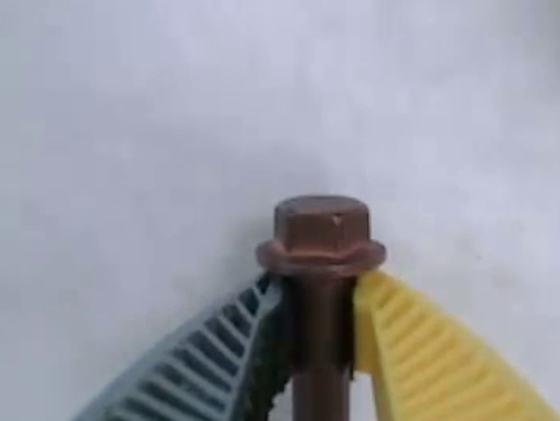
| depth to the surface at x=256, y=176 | 0.151 m |
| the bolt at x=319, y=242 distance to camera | 0.123 m |
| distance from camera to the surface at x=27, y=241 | 0.161 m |
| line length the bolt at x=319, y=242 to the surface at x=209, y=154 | 0.039 m |
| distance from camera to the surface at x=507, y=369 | 0.102 m |
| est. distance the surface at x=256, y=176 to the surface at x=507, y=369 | 0.069 m |
